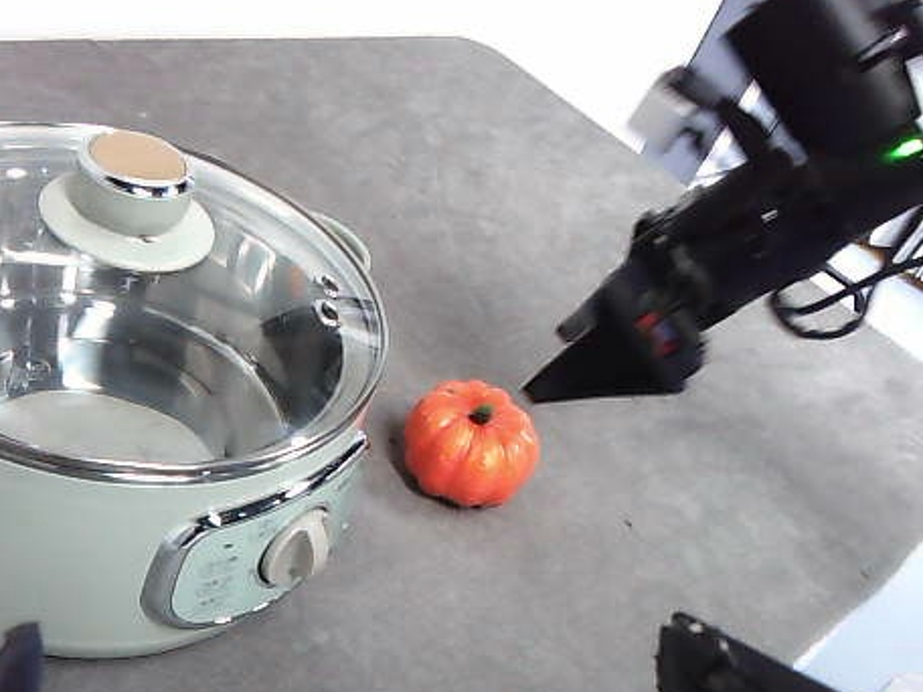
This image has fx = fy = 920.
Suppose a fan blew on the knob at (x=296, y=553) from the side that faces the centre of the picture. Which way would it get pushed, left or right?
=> left
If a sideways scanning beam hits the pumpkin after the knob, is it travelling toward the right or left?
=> right
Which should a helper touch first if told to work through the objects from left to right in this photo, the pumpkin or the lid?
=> the lid
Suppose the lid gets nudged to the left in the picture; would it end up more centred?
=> no
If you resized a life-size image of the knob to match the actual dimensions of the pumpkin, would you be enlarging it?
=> yes
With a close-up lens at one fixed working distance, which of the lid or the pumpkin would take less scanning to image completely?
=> the pumpkin
